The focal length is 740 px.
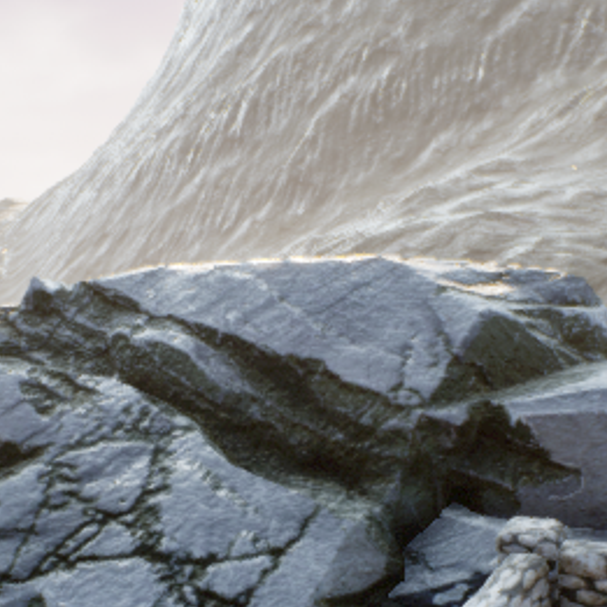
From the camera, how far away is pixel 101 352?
14.3m

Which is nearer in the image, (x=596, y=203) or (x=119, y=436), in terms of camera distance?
(x=119, y=436)

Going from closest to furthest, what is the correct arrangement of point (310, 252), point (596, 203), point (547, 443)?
point (547, 443), point (596, 203), point (310, 252)

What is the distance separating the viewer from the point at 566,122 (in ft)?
207

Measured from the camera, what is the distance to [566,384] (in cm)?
1237

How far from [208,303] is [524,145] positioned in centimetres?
5341

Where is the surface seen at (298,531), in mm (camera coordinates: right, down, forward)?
(-68, 3187, 9946)

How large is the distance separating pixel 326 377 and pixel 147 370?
3.38 meters

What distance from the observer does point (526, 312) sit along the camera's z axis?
14.8 metres

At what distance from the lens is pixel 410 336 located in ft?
43.4

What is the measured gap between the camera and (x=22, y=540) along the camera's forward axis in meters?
10.4

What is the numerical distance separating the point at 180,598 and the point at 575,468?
618 cm

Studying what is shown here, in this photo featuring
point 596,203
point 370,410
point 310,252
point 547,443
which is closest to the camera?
point 547,443

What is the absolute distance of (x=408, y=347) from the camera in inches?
511

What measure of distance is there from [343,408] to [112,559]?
180 inches

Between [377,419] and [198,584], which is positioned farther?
[377,419]

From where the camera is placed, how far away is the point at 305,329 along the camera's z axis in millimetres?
13564

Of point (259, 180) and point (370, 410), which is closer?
point (370, 410)

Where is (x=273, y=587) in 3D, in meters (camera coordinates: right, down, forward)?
(-0.39, 3.69, 9.13)

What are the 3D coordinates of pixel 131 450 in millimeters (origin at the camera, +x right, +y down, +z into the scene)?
(-2807, 2411, 11678)

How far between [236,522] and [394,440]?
2974 millimetres

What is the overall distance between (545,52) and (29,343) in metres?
70.4

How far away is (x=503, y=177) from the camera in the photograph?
55.7 m
